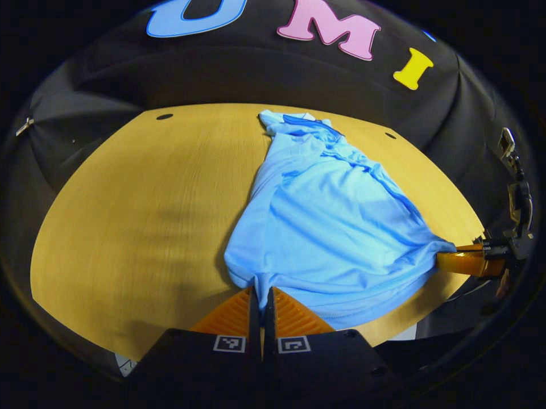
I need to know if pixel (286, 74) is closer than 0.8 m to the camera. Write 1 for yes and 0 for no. 1
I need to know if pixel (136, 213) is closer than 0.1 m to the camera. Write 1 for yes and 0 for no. 0
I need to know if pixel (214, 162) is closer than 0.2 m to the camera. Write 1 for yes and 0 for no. 0
